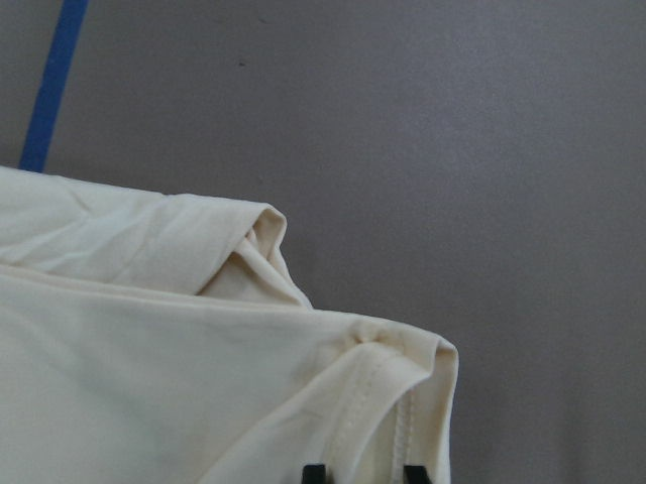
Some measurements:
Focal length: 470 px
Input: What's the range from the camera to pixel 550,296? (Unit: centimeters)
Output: Roughly 18.4 cm from the viewpoint.
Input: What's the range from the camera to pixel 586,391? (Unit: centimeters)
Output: Roughly 17.8 cm from the viewpoint.
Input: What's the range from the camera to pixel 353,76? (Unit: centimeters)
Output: Roughly 19.5 cm from the viewpoint.
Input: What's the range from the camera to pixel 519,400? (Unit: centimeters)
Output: Roughly 17.7 cm from the viewpoint.
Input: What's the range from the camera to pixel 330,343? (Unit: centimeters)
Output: Roughly 16.1 cm from the viewpoint.
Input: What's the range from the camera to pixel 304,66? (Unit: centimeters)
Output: Roughly 19.5 cm from the viewpoint.
